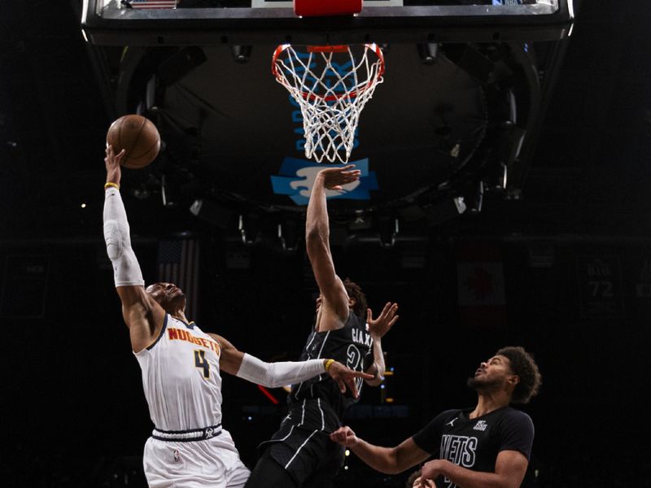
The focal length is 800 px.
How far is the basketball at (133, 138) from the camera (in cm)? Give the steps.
Opposite edges: (106, 141), (161, 141)
Physical size ~ 27.8 cm
Size in the image = 161 - 106 = 55 px
Depth = focal length * physical size / size in the image = 800 * 27.8 / 55 = 404.4 cm
